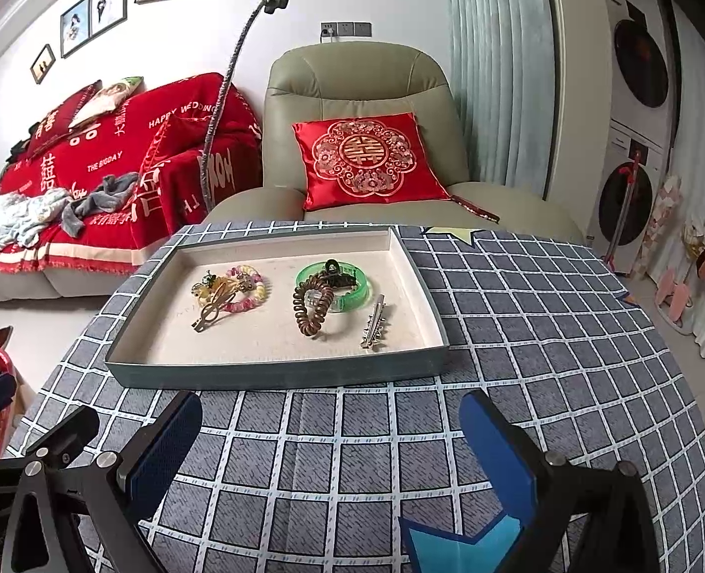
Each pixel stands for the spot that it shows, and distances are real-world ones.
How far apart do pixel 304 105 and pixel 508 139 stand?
75.0cm

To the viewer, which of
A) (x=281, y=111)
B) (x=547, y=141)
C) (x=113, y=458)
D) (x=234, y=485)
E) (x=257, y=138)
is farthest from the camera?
(x=257, y=138)

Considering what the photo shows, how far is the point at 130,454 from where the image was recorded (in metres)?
0.058

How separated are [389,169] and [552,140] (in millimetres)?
608

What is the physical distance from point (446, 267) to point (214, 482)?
341 mm

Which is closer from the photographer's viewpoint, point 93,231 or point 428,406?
point 428,406

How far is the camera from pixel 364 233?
38.8 centimetres

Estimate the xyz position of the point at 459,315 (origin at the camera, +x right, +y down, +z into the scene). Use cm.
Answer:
(11.0, 2.9, 30.0)

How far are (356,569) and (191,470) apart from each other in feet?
0.425

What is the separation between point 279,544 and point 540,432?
20.3 centimetres

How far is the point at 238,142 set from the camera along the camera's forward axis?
1.180m

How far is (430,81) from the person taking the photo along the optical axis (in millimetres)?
1006

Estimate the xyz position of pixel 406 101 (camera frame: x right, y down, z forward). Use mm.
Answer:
(215, -709, 1011)

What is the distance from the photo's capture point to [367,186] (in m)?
0.828

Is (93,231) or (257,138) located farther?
(257,138)

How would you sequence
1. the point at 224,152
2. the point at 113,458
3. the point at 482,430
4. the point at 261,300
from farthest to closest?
1. the point at 224,152
2. the point at 261,300
3. the point at 482,430
4. the point at 113,458

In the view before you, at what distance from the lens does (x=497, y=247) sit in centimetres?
42.7

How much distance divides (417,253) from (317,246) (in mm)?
131

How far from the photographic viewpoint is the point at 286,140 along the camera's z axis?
996mm

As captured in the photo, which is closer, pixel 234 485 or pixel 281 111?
pixel 234 485

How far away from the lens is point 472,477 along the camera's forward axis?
165mm

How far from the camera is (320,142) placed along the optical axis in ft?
2.887

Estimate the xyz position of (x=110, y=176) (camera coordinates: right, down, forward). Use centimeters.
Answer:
(-100.3, -49.1, 93.4)
